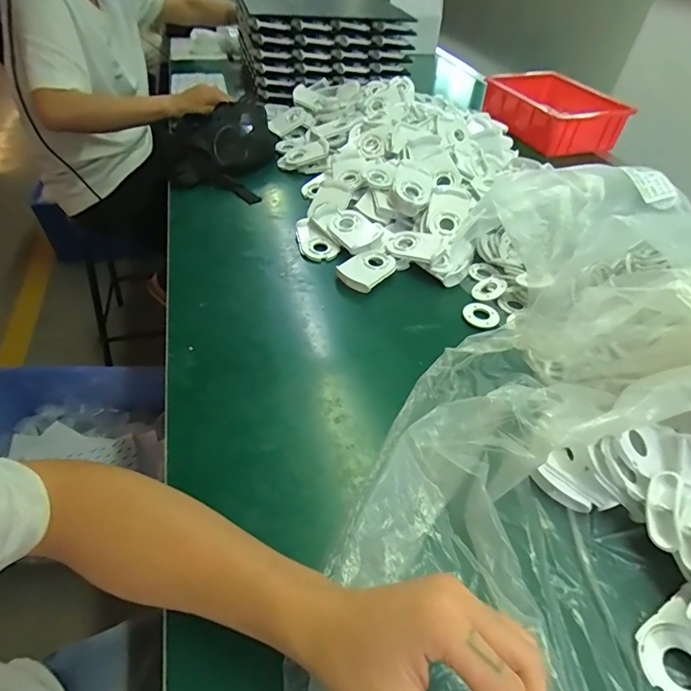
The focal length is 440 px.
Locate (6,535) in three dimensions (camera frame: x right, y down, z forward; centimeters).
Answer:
(-20.9, 11.7, 26.8)

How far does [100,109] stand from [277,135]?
1.113 ft

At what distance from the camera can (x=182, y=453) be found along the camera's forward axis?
39.4 cm

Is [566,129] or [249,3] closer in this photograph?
[566,129]

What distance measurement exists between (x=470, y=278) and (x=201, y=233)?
1.273 ft

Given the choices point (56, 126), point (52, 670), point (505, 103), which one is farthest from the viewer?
point (505, 103)

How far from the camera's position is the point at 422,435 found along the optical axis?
38.1 centimetres

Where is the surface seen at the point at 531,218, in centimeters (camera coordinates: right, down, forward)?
(24.0, -16.5, 56.4)

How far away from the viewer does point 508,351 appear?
485mm

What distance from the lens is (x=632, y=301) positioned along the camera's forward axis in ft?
1.293

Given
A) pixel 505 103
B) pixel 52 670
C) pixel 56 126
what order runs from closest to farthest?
pixel 52 670
pixel 56 126
pixel 505 103

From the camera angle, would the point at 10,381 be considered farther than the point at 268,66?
Yes

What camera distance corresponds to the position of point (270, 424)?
0.425m

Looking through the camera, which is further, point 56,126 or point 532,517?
point 56,126

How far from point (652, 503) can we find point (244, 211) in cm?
63.6

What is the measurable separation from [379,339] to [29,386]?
3.589 ft

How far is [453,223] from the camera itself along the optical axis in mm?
640

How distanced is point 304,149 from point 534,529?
748 mm

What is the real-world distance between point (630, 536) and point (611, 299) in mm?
202

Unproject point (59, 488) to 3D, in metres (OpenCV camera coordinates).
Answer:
(-0.205, 0.103, 0.313)

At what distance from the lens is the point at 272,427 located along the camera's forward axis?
1.387 ft

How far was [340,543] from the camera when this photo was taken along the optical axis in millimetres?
341

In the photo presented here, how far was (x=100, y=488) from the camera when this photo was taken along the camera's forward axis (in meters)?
0.305
